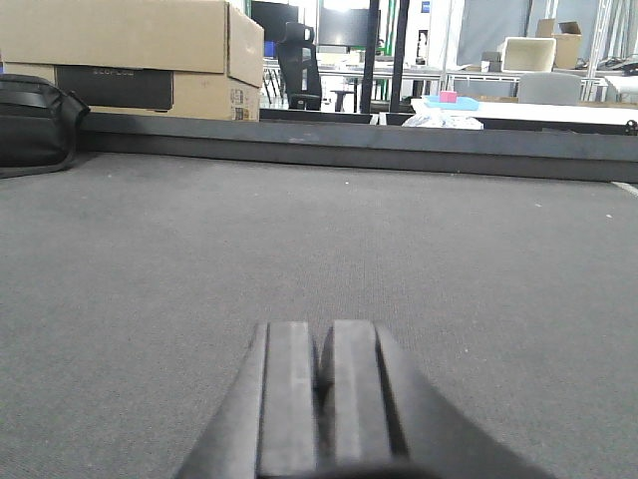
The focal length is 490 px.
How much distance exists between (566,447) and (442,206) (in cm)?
46.3

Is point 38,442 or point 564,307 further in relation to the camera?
point 564,307

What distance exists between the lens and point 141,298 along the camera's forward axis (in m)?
0.455

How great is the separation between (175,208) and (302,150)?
0.320 m

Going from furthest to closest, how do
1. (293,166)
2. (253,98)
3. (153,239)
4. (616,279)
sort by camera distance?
(253,98) > (293,166) > (153,239) > (616,279)

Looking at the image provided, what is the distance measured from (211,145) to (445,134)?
0.442 meters

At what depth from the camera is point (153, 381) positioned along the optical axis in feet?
1.136

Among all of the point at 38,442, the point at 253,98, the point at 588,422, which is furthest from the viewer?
the point at 253,98

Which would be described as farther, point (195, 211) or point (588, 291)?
point (195, 211)

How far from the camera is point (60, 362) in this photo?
364 millimetres

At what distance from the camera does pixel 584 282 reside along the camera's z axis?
51.1 centimetres

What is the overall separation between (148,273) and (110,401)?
0.193 m

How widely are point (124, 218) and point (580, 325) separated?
0.540 metres

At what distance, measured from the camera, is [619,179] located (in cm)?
88.3

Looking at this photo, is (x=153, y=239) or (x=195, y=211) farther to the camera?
(x=195, y=211)

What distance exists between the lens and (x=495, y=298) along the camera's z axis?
47.4 centimetres

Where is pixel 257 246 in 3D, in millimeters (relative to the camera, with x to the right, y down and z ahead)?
(-70, 27, 574)

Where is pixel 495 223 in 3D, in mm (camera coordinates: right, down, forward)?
(241, -2, 671)

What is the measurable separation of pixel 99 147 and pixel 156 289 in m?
0.630

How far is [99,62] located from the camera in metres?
0.951

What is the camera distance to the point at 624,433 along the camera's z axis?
0.313m

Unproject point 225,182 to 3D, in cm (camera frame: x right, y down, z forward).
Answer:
(-15.4, -7.0, 82.5)

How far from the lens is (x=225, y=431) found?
0.079m
